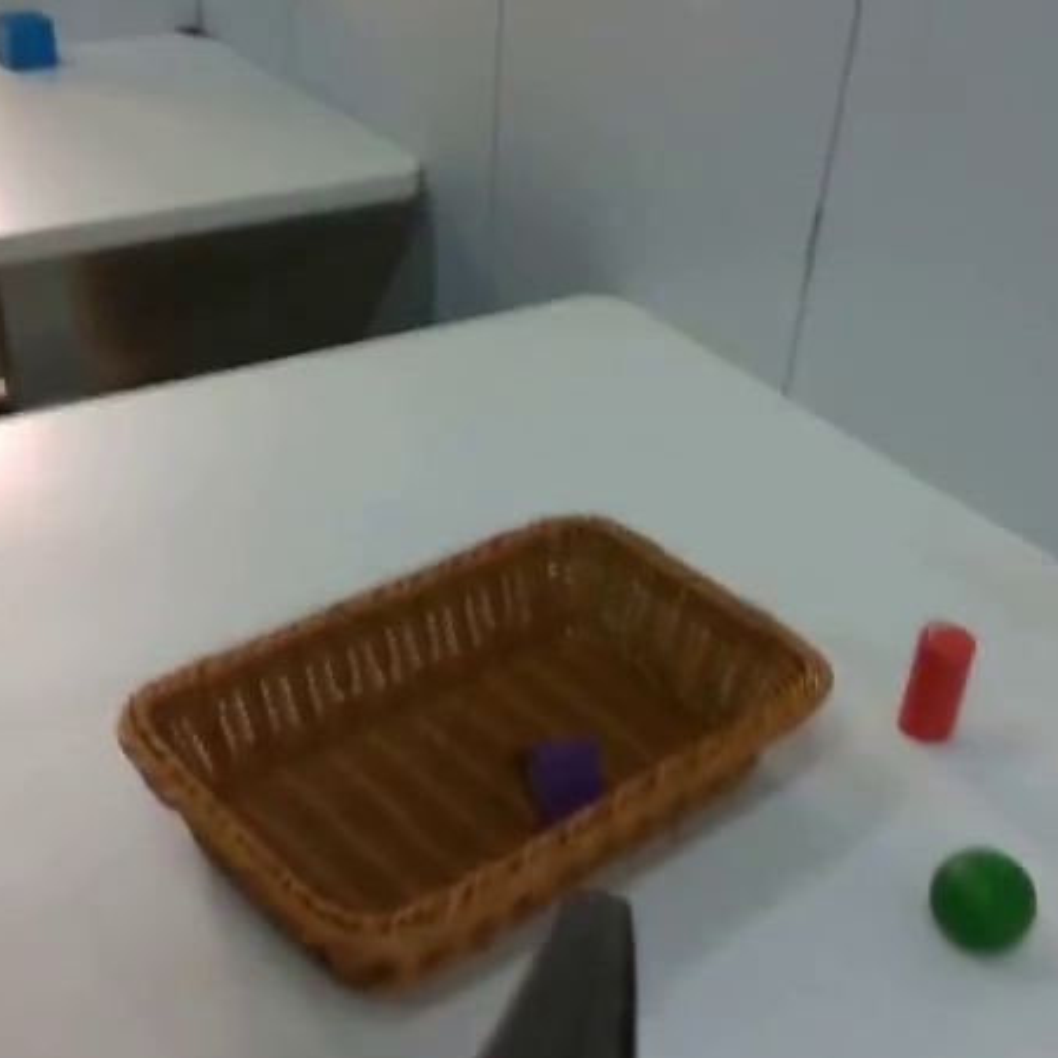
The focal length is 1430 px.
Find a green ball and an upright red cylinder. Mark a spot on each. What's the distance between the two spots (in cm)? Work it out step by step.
Green ball: pixel (983, 901), depth ≈ 61.0 cm
Upright red cylinder: pixel (934, 684), depth ≈ 72.8 cm
Offset in the image plane ≈ 8.6 cm
Depth offset = 72.8 − 61.0 = 11.8 cm
Total distance = √(offset in the image plane² + depth offset²) = √(8.6² + 11.8²) = 14.6 cm
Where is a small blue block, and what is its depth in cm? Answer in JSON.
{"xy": [24, 36], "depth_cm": 159.1}
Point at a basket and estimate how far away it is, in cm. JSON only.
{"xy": [470, 580], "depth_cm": 74.3}
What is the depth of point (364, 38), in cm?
147.3
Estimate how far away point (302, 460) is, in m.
0.931
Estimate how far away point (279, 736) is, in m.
0.680
